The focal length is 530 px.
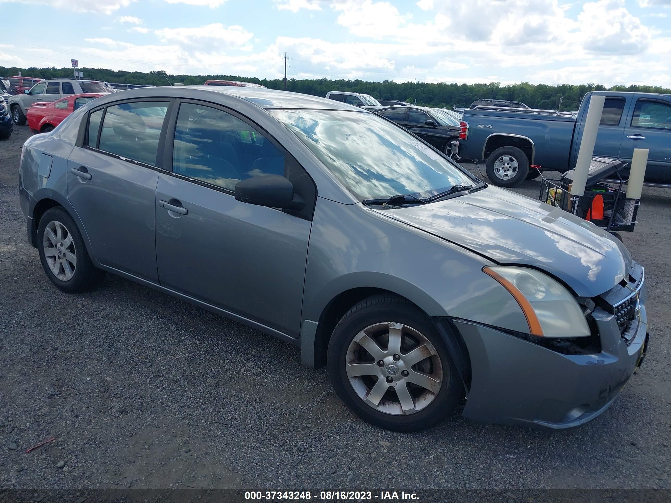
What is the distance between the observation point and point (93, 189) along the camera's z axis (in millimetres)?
3924

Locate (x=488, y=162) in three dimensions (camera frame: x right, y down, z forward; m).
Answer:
(3.28, -1.92, 11.48)

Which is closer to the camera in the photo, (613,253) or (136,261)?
(613,253)

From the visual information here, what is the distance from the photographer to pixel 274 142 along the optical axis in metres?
3.17

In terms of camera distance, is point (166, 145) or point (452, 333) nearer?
point (452, 333)

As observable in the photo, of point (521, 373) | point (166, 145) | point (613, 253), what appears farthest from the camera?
point (166, 145)

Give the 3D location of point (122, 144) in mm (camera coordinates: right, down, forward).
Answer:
(-1559, -780, 3908)

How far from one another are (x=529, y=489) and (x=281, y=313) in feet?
5.09

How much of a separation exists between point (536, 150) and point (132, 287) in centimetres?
896

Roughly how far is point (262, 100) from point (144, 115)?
939mm

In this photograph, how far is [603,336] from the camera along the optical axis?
2510 millimetres

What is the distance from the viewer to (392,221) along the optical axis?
2.78 metres

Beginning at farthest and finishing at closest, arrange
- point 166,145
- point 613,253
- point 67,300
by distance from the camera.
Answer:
point 67,300 > point 166,145 > point 613,253

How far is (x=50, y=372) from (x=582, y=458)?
3082mm

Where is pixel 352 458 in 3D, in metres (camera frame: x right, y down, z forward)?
(0.08, 1.02, 2.63)

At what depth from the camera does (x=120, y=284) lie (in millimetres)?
4738

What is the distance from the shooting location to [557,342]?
2455 millimetres

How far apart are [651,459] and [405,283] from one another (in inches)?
60.8

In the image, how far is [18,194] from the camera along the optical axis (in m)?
8.84

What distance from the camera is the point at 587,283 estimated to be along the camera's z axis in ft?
8.48

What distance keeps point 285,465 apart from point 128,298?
2501mm

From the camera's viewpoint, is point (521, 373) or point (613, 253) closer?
point (521, 373)

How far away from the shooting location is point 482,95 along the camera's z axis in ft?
195
